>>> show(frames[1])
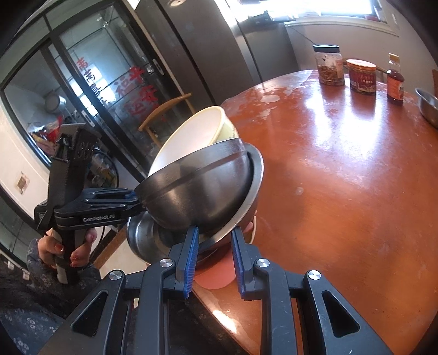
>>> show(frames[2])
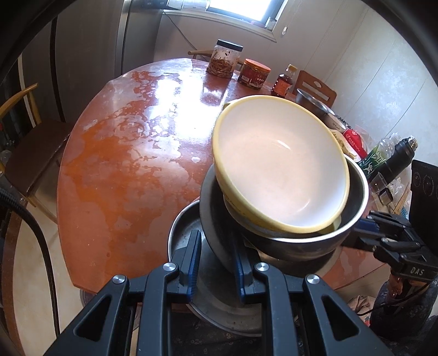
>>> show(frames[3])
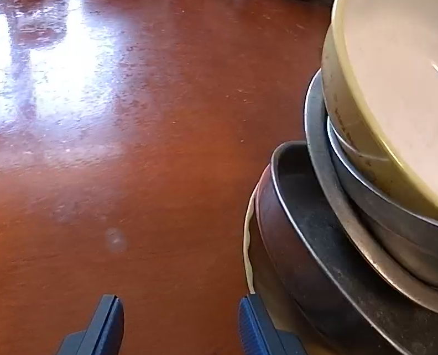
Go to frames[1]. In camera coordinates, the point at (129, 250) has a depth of 4.2ft.
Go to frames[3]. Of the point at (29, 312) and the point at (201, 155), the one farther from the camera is the point at (201, 155).
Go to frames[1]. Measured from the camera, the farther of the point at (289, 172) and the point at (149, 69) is the point at (149, 69).
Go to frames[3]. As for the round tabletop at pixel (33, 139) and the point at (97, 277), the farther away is the round tabletop at pixel (33, 139).
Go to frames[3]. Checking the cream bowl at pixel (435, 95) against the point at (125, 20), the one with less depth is the cream bowl at pixel (435, 95).
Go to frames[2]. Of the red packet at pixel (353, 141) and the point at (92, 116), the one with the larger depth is the red packet at pixel (353, 141).
